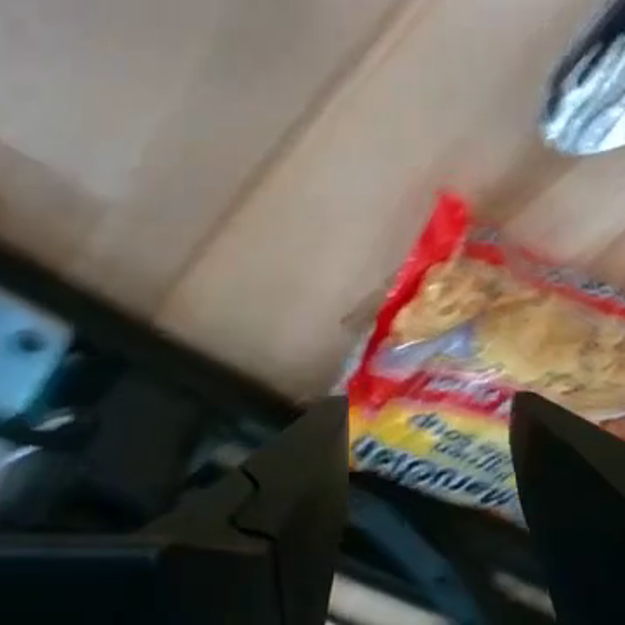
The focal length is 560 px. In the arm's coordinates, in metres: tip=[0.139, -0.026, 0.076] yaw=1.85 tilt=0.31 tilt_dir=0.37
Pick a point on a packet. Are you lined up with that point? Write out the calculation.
Packet: pixel (533, 348)
Spot straight below the gripper: (405, 203)
Offset right in the picture ~ 0.040 m
Offset up in the picture ~ -0.036 m
Picture right, in the arm's axes = (cos(yaw), sin(yaw)) = (cos(1.85), sin(1.85)) = (-0.276, 0.961)
Picture up, in the arm's axes = (-sin(yaw), cos(yaw)) = (-0.961, -0.276)
Move = offset right * picture right + offset up * picture up = 0.040 * (-0.276, 0.961) + (-0.036) * (-0.961, -0.276) = (0.024, 0.048) m
Goal = tip + move = (0.139, -0.026) + (0.024, 0.048) = (0.163, 0.022) m
Length of the move = sqrt(0.024**2 + 0.048**2) = 0.054 m
Lined up (within 0.02 m)? 0.054 >= 0.02, so no
